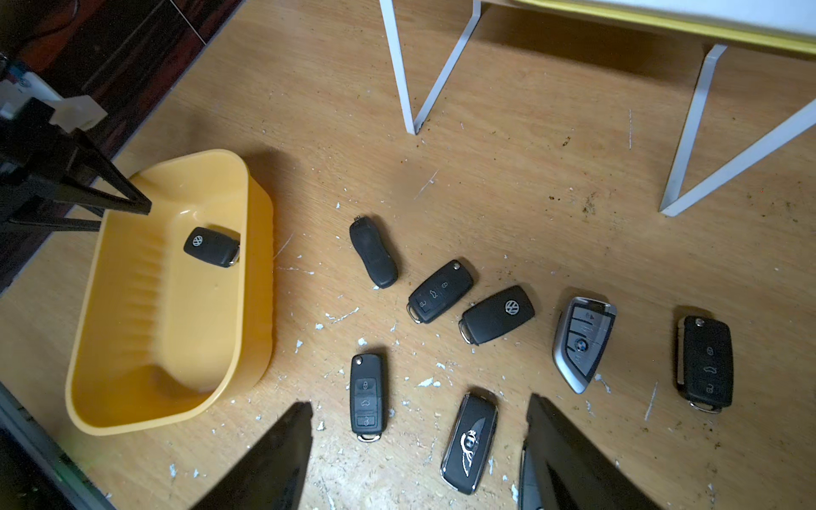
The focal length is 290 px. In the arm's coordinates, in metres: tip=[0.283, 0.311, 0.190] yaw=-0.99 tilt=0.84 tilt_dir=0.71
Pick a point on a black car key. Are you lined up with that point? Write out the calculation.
Black car key: pixel (449, 284)
Going straight down, the gripper lands at: (442, 386)
Error right in the image ≈ 0.010 m
Error up in the image ≈ 0.087 m
Image right, in the arm's axes = (cos(yaw), sin(yaw)) = (cos(-0.99), sin(-0.99)) = (0.549, -0.836)
Image up, in the arm's axes = (-sin(yaw), cos(yaw)) = (0.836, 0.549)
Move = error right * image right + error up * image up = 0.010 * (0.549, -0.836) + 0.087 * (0.836, 0.549) = (0.078, 0.039) m
New position = tip + move = (0.283, 0.311) + (0.078, 0.039) = (0.361, 0.350) m
Distance to move = sqrt(0.078^2 + 0.039^2) = 0.087 m
Lined up (within 0.02 m)? 0.087 >= 0.02, so no
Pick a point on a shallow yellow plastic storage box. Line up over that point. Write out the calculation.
Shallow yellow plastic storage box: pixel (174, 342)
Going straight down, the gripper lands at: (442, 386)
Error right in the image ≈ -0.300 m
Error up in the image ≈ 0.038 m
Image right, in the arm's axes = (cos(yaw), sin(yaw)) = (cos(-0.99), sin(-0.99)) = (0.549, -0.836)
Image up, in the arm's axes = (-sin(yaw), cos(yaw)) = (0.836, 0.549)
Move = error right * image right + error up * image up = -0.300 * (0.549, -0.836) + 0.038 * (0.836, 0.549) = (-0.133, 0.272) m
New position = tip + move = (0.283, 0.311) + (-0.133, 0.272) = (0.150, 0.583) m
Distance to move = sqrt((-0.133)^2 + 0.272^2) = 0.303 m
Lined up before the move (within 0.02 m)? 0.303 >= 0.02, so no
